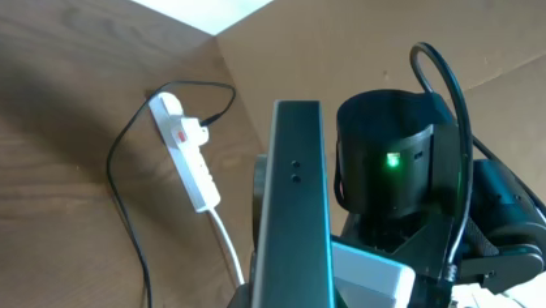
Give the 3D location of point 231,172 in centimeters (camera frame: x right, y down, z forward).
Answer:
(-8.6, 4.0, 90.1)

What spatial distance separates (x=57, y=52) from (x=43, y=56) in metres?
0.030

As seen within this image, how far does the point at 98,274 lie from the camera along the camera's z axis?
0.477m

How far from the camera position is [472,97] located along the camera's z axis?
932mm

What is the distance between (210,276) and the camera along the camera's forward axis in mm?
672

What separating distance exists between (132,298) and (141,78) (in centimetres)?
38.3

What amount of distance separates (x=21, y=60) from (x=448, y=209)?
1.633ft

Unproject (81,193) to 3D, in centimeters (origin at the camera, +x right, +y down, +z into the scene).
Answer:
(-22.2, 4.6, 50.6)

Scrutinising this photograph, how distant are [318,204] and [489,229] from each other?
20.4cm

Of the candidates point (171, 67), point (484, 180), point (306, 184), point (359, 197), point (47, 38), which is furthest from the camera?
point (171, 67)

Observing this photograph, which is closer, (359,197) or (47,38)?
(359,197)

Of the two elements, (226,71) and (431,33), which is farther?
(226,71)

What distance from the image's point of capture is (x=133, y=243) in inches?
21.66

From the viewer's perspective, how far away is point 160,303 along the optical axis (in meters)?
0.546

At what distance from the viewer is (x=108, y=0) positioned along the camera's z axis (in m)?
0.753

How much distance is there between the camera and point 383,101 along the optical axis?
0.255 m

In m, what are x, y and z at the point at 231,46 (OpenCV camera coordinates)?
(-0.109, -0.286, 1.140)

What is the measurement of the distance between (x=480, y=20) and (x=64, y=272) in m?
0.925

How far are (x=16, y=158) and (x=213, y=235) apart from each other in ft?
1.163

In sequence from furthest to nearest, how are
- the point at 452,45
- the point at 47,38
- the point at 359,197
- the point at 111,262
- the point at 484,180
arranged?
1. the point at 452,45
2. the point at 47,38
3. the point at 111,262
4. the point at 484,180
5. the point at 359,197

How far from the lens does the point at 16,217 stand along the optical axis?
0.419 m

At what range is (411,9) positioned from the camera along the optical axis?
0.969 meters
